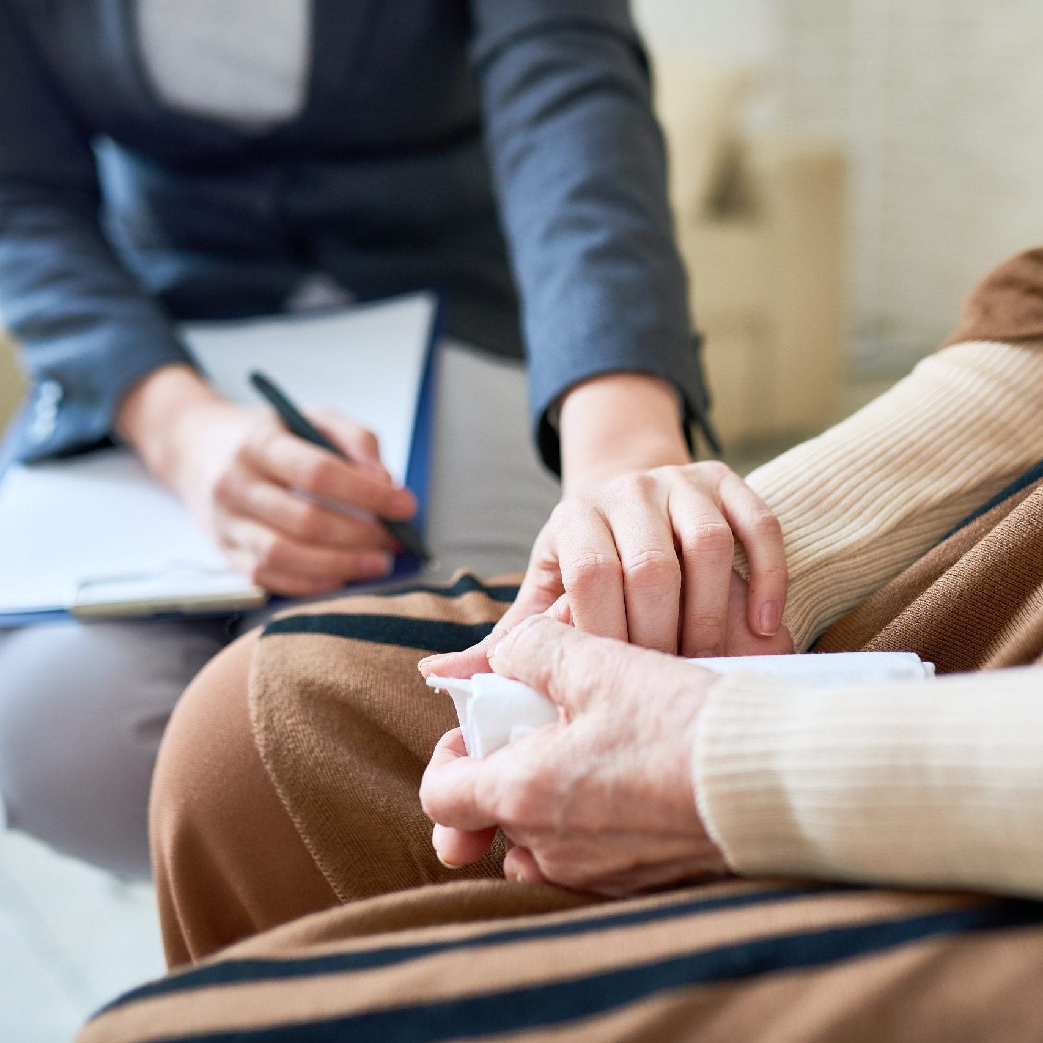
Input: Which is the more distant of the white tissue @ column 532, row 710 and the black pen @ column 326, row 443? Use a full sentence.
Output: Out of the white tissue @ column 532, row 710 and the black pen @ column 326, row 443, the one further from the camera is the black pen.
